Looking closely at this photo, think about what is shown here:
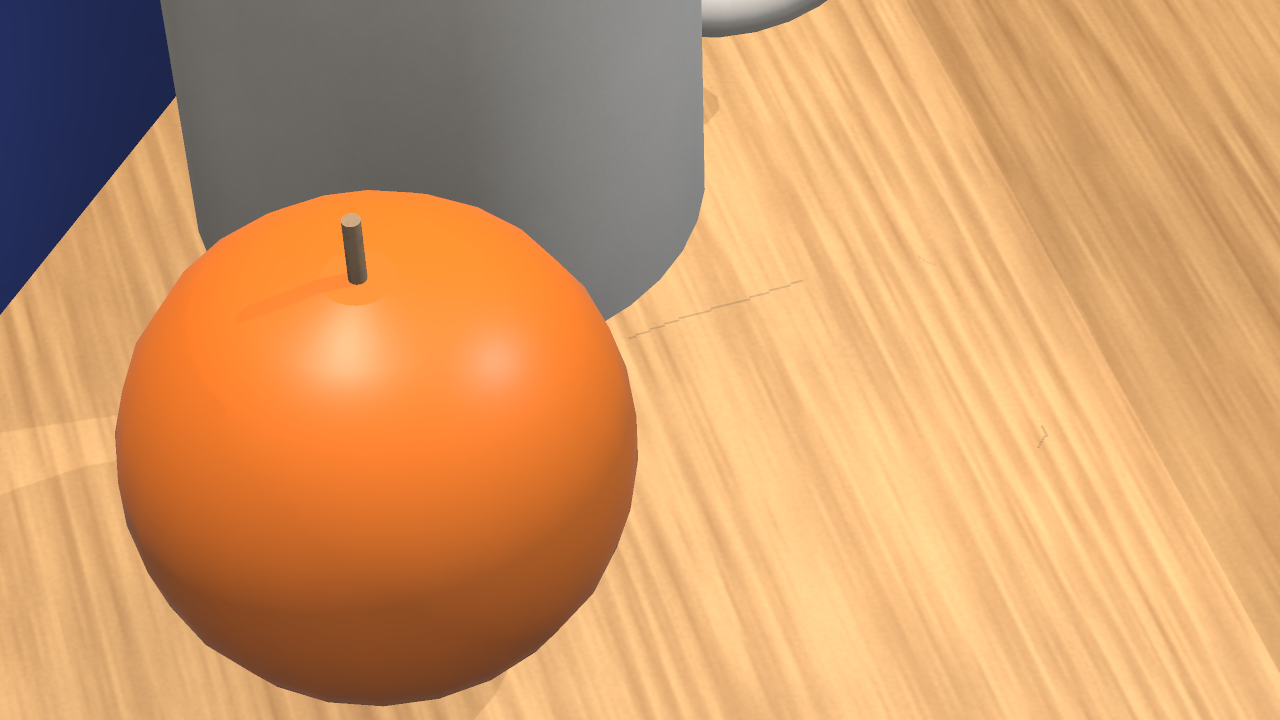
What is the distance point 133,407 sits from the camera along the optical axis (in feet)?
1.476

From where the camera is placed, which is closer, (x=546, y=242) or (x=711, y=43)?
(x=546, y=242)

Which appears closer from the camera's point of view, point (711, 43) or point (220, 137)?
point (220, 137)

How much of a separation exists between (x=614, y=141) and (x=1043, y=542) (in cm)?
8.3

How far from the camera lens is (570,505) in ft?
1.456

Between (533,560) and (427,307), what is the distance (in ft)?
0.114

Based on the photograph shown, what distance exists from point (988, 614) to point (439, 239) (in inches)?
3.78

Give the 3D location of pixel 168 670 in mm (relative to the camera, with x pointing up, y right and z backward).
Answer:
(-43, -65, -480)

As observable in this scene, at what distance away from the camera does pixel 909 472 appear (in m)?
0.501

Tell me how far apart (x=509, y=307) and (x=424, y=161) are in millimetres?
51

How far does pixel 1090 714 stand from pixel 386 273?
11.3cm

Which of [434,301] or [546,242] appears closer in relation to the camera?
[434,301]

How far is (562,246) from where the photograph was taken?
507mm

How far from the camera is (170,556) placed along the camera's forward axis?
1.461 ft

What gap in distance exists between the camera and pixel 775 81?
55.9 cm

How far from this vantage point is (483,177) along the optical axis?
1.613 feet

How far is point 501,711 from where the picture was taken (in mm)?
474

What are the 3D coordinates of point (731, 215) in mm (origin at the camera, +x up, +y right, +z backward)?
(22, 14, -538)

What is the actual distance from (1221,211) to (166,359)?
0.578 ft

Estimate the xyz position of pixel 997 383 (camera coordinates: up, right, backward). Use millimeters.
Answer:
(-3, 52, -513)

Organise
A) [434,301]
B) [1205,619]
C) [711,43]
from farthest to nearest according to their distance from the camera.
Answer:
[711,43]
[1205,619]
[434,301]

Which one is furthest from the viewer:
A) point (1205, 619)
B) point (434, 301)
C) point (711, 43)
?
point (711, 43)

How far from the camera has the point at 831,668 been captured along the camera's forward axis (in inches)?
18.79
